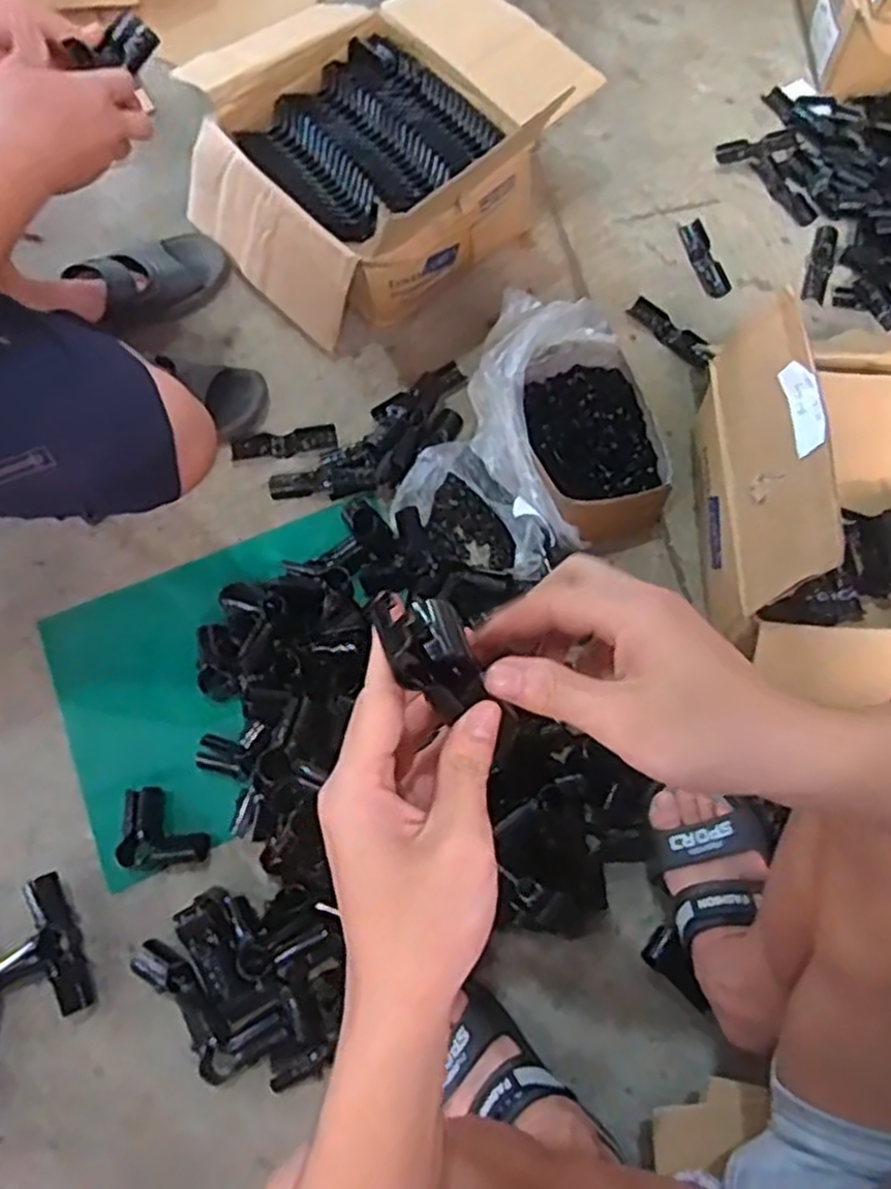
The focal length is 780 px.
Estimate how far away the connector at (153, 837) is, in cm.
80.3
